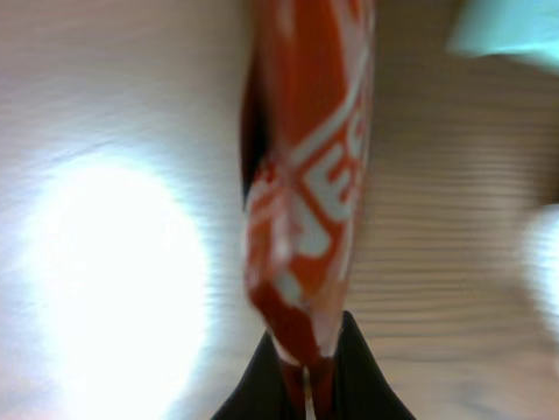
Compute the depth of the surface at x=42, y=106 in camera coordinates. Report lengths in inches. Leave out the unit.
5.1

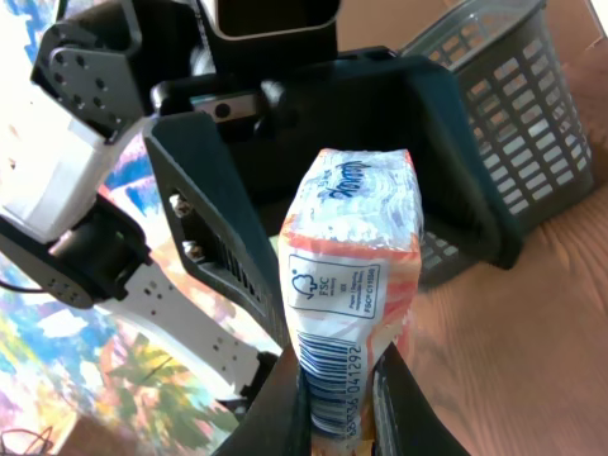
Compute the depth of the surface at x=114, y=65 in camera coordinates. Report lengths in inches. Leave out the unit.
8.8

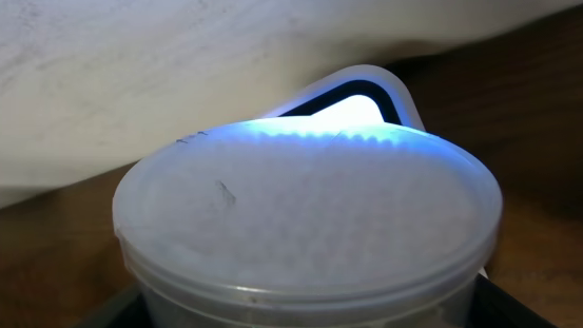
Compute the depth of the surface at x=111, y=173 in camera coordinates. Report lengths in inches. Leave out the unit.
14.7

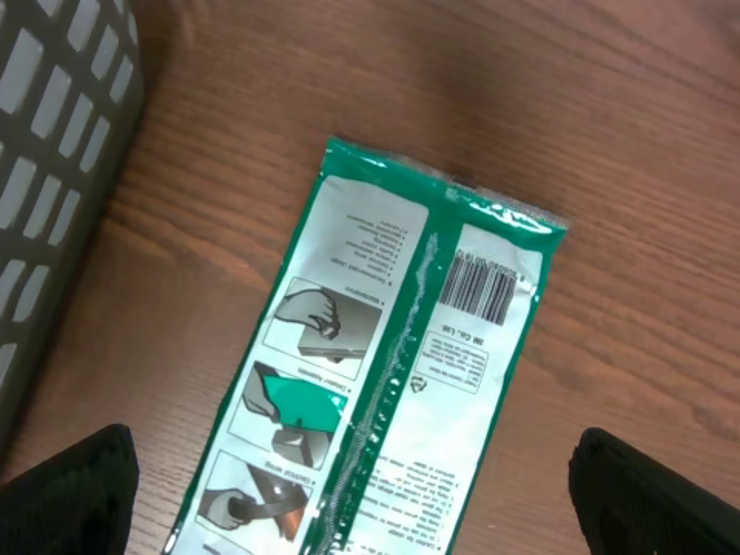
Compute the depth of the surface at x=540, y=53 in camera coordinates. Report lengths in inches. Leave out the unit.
12.0

